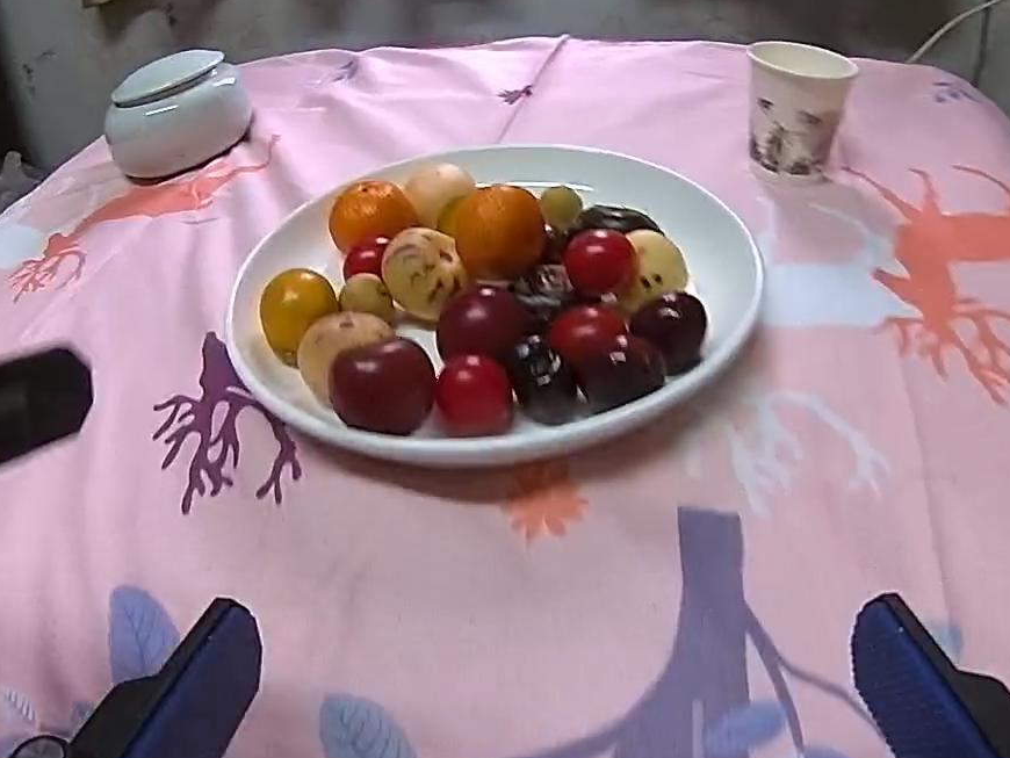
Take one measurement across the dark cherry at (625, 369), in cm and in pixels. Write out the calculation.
True size ≈ 3.1 cm
Endpoints: (584, 389), (660, 353)
Size in pixels = √((660 - 584)² + (389 - 353)²) = 84 px
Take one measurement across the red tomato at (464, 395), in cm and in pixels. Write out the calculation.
True size ≈ 2.9 cm
Endpoints: (435, 395), (513, 395)
Size in pixels = 513 - 435 = 78 px
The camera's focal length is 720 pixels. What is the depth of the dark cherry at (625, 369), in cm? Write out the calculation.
Distance from the camera = focal length · true size / size in pixels = 720 · 3.1 / 84 = 26.6 cm
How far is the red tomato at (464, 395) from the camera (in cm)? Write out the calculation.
Distance from the camera = focal length · true size / size in pixels = 720 · 2.9 / 78 = 26.8 cm
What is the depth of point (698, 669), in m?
0.213
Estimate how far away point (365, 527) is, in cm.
25.6
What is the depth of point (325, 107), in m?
0.582
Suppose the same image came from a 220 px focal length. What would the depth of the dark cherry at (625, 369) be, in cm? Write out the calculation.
Distance from the camera = focal length · true size / size in pixels = 220 · 3.1 / 84 = 8.1 cm
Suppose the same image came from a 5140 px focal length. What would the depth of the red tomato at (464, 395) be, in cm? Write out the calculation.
Distance from the camera = focal length · true size / size in pixels = 5140 · 2.9 / 78 = 191.1 cm
